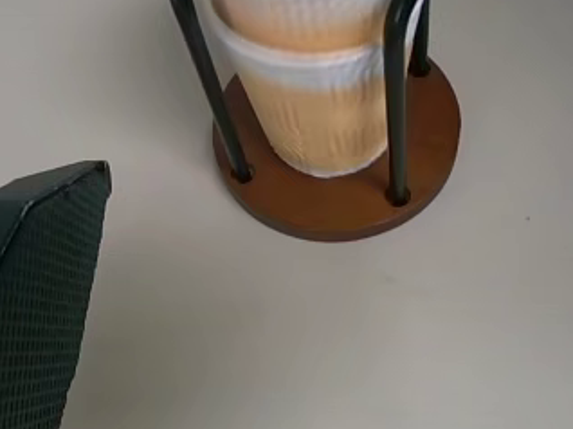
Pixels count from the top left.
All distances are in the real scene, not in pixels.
<question>Give an estimate of the distance between pixel (0, 217) and pixel (447, 352). Answer in a sentence.</question>
<answer>The straight-line distance between pixel (0, 217) and pixel (447, 352) is 21.5 cm.</answer>
<question>From where this photo was taken, how far away is pixel (260, 197)? Answer in a sentence.</question>
<answer>The depth of pixel (260, 197) is 29.2 cm.</answer>
<question>Find which of pixel (0, 217) and pixel (406, 200) lies farther from the camera. Answer in a sentence.</question>
<answer>Looking at pixel (0, 217) and pixel (406, 200), the one further back is pixel (406, 200).</answer>
<question>Between pixel (363, 65) and pixel (447, 352), what's closest to the camera? Answer in a sentence.</question>
<answer>Of the two, pixel (363, 65) and pixel (447, 352), the one nearest the camera is pixel (363, 65).</answer>
<question>depth of pixel (321, 226)
Answer in a sentence.</question>
<answer>Looking through the camera, pixel (321, 226) is about 28.3 cm away.</answer>
<question>Estimate the camera's range to pixel (213, 181). Answer in a sentence.</question>
<answer>Pixel (213, 181) sits 30.3 cm from the camera.</answer>
<question>Please determine how far apart pixel (321, 226) and pixel (363, 65) are. Answer in a sentence.</question>
<answer>Going straight from pixel (321, 226) to pixel (363, 65) covers 8.5 cm.</answer>
